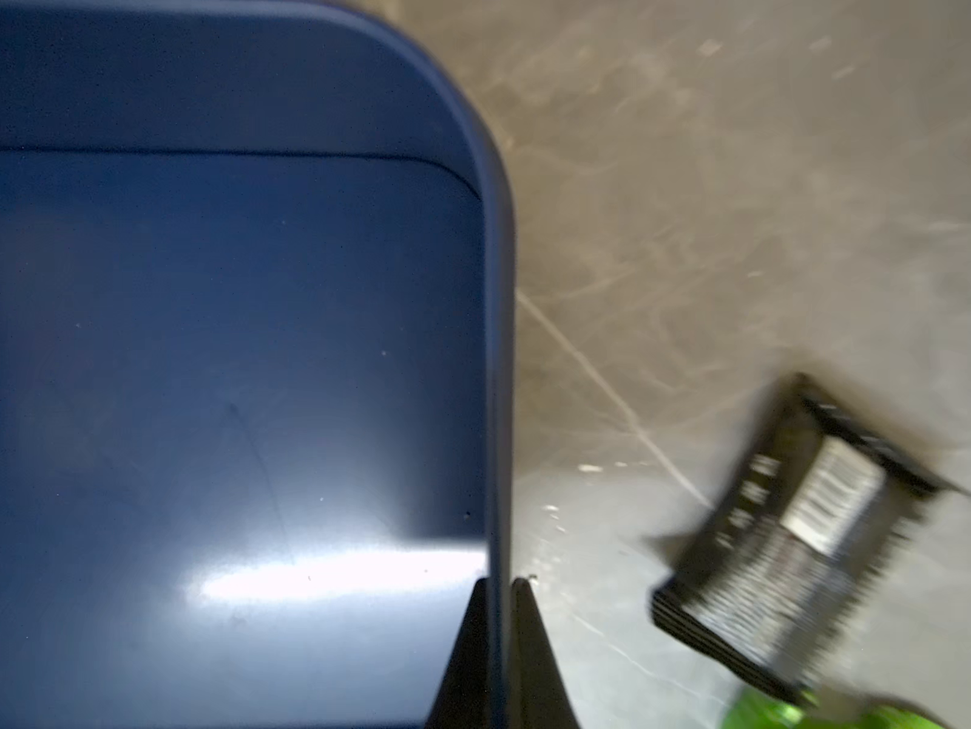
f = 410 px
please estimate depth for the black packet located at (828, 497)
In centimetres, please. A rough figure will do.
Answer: I'd estimate 11 centimetres.
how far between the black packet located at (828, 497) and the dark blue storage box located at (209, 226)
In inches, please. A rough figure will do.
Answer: About 7 inches apart.
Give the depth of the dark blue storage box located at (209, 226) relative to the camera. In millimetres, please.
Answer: Around 118 millimetres.
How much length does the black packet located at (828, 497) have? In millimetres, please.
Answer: I'd put the black packet located at (828, 497) at 74 millimetres.
